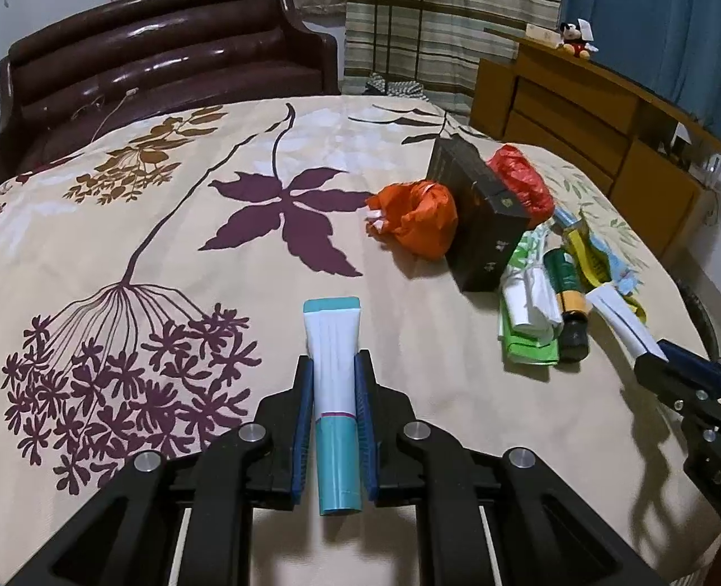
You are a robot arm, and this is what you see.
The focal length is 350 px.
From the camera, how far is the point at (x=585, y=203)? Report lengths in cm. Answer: 27.0 cm.
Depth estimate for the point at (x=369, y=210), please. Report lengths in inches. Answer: 8.8 in.
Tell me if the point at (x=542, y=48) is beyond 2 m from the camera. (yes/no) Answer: No.
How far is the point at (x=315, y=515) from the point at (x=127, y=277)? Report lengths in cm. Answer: 16.9 cm.
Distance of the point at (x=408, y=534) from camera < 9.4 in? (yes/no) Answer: Yes.
